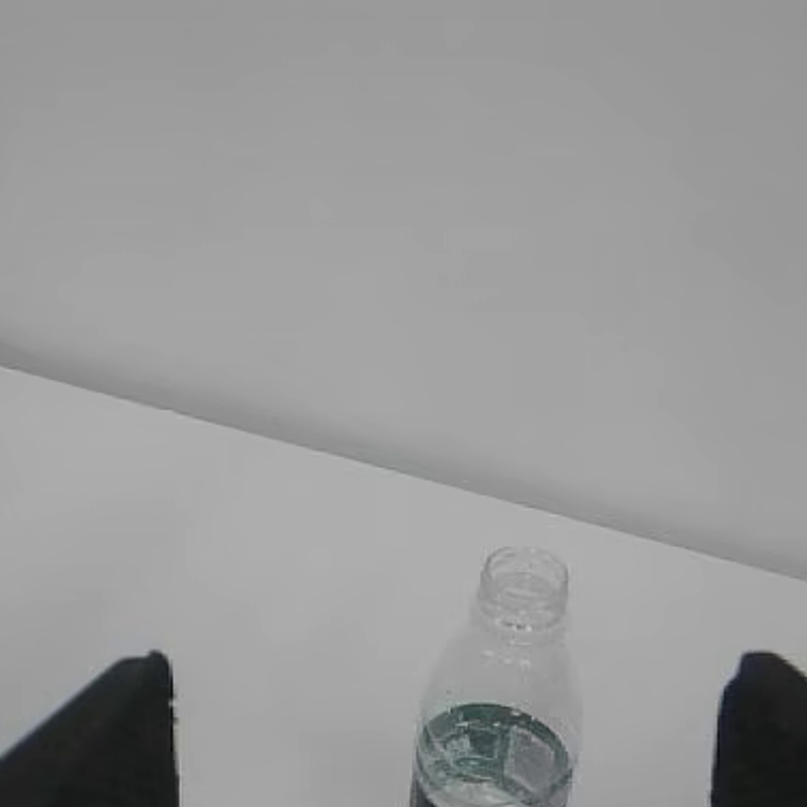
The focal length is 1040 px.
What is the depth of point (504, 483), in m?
0.684
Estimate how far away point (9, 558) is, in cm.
58.1
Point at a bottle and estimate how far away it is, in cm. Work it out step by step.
Pixel: (500, 703)
Opposite edges: (419, 737), (576, 759)
Apparent size = √((576 - 419)² + (759 - 737)²) = 159 px
Actual size ≈ 5.7 cm
Distance from the camera = focal length · actual size / apparent size = 1040 · 5.7 / 159 = 37.3 cm
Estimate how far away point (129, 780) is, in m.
0.101
